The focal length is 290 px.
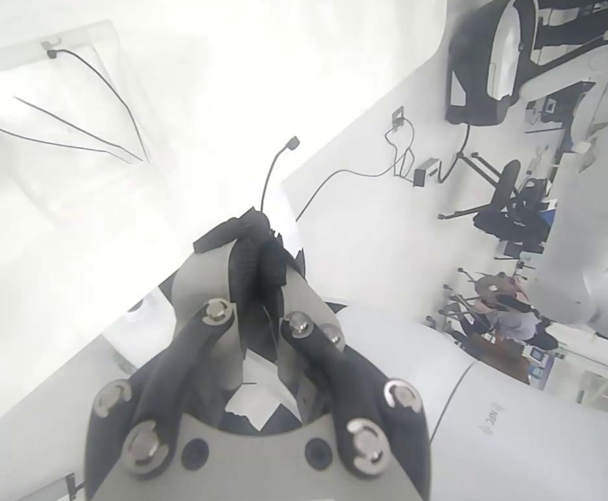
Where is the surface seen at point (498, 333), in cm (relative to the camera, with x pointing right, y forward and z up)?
(213.9, 359.5, -93.7)

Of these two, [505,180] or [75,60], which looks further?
[505,180]

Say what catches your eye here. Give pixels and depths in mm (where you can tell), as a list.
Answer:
- clear tray [109, 28]
- bench [190, 8]: 220 mm

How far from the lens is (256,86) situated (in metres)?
0.29

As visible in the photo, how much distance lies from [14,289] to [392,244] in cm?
236.8

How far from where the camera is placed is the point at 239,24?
25.5 cm

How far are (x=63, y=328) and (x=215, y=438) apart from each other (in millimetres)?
237

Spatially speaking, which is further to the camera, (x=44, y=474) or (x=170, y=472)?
(x=44, y=474)

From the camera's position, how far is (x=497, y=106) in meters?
2.10

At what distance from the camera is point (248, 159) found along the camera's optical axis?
30.7 cm

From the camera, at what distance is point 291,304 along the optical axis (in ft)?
0.33

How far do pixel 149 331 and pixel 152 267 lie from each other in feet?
1.47

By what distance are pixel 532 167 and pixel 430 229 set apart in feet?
6.51

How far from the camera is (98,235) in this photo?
21.4 cm

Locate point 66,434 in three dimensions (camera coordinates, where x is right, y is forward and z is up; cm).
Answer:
(-79.3, 85.5, -61.3)

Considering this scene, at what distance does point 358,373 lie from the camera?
8.2 centimetres

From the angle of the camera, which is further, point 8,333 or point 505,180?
point 505,180

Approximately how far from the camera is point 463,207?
326.9 centimetres
